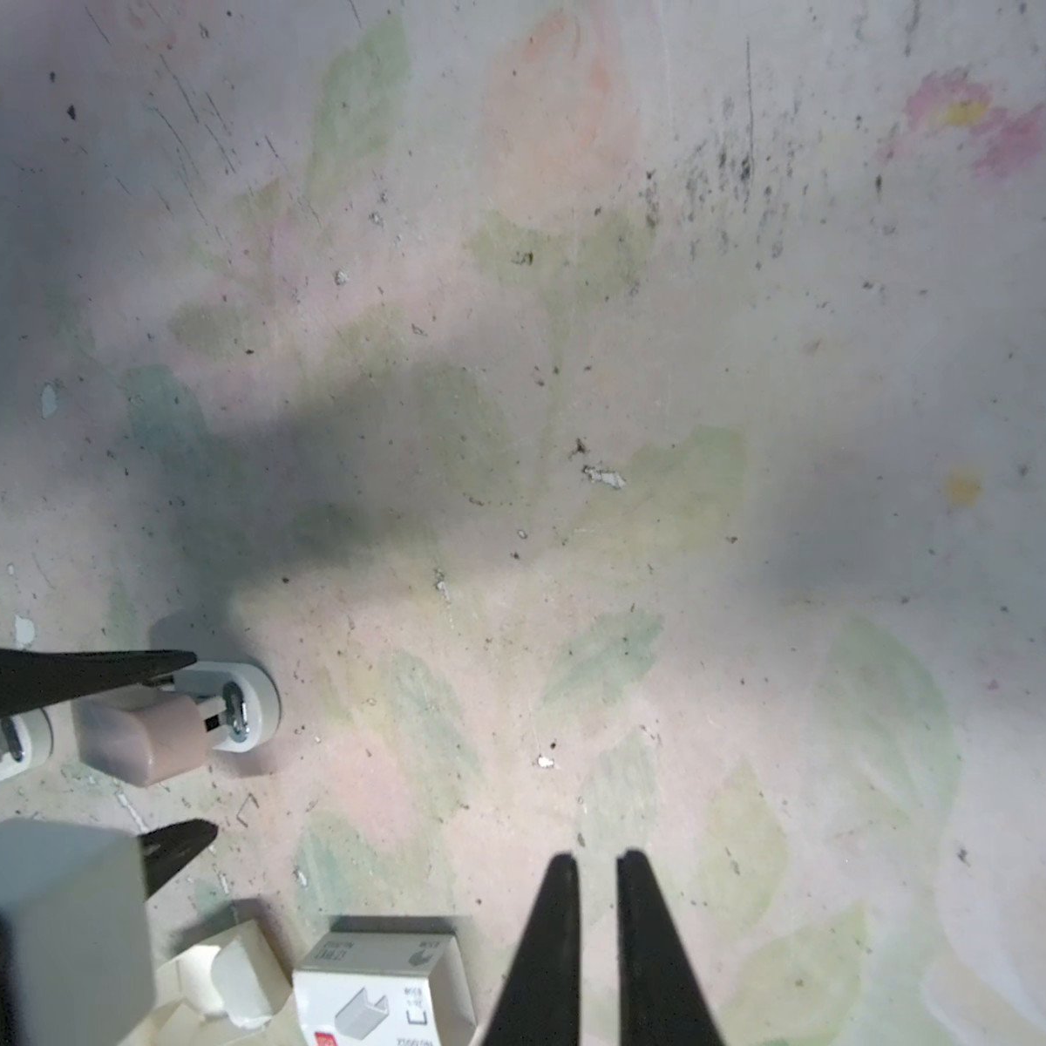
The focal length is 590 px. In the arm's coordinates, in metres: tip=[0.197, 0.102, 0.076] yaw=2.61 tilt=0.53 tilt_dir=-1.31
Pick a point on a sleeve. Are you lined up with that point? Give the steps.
Sleeve: pixel (374, 996)
Going straight down, the gripper lands at: (679, 725)
Error right in the picture: about -0.088 m
Error up in the picture: about -0.085 m
Picture right, in the arm's axes = (cos(yaw), sin(yaw)) = (cos(2.61), sin(2.61)) = (-0.862, 0.507)
Picture up, in the arm's axes = (-sin(yaw), cos(yaw)) = (-0.507, -0.862)
Move = error right * picture right + error up * picture up = -0.088 * (-0.862, 0.507) + (-0.085) * (-0.507, -0.862) = (0.119, 0.029) m
New position = tip + move = (0.197, 0.102) + (0.119, 0.029) = (0.316, 0.131) m
Distance to move = sqrt(0.119^2 + 0.029^2) = 0.122 m
Lined up (within 0.02 m)? 0.122 >= 0.02, so no
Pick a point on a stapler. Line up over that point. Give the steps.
Stapler: pixel (173, 724)
Going straight down, the gripper lands at: (679, 725)
Error right in the picture: about -0.148 m
Error up in the picture: about -0.008 m
Picture right, in the arm's axes = (cos(yaw), sin(yaw)) = (cos(2.61), sin(2.61)) = (-0.862, 0.507)
Picture up, in the arm's axes = (-sin(yaw), cos(yaw)) = (-0.507, -0.862)
Move = error right * picture right + error up * picture up = -0.148 * (-0.862, 0.507) + (-0.008) * (-0.507, -0.862) = (0.132, -0.068) m
New position = tip + move = (0.197, 0.102) + (0.132, -0.068) = (0.329, 0.034) m
Distance to move = sqrt(0.132^2 + (-0.068)^2) = 0.148 m
Lined up before moving (within 0.02 m)? 0.148 >= 0.02, so no
